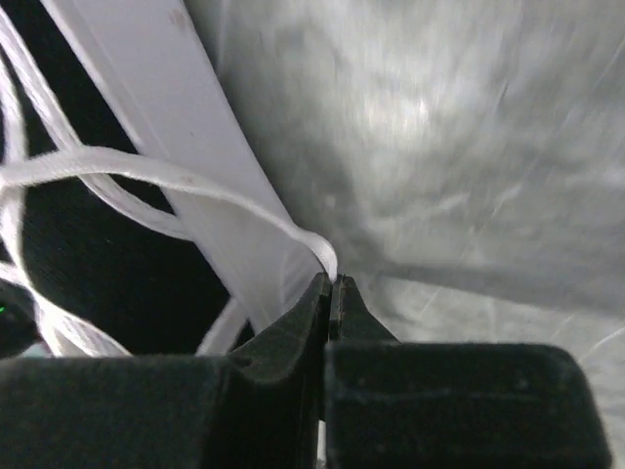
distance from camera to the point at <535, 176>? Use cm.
Approximately 9.9cm

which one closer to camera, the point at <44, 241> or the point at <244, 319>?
The point at <44, 241>

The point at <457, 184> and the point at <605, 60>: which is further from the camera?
The point at <457, 184>

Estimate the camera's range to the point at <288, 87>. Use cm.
Approximately 12.4cm

